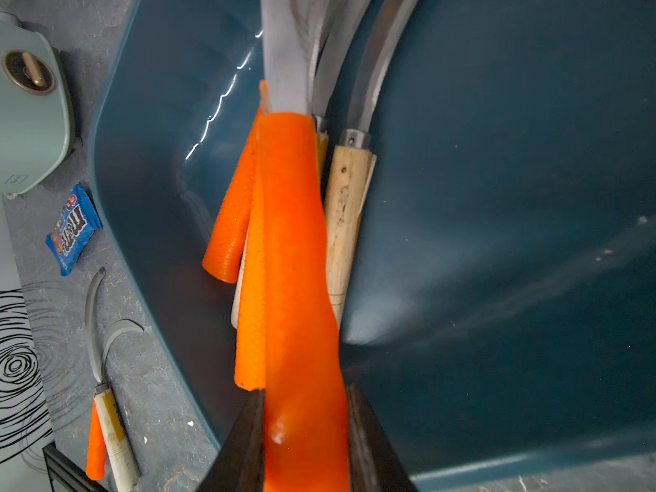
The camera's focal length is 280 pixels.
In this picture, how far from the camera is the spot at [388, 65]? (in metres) 0.146 m
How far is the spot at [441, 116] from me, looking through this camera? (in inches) 5.6 in
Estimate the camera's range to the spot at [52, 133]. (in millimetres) 272 mm
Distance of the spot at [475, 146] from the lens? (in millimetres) 139 mm
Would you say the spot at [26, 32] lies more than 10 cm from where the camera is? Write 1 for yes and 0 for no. 1
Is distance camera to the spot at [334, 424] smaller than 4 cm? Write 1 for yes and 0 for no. 0
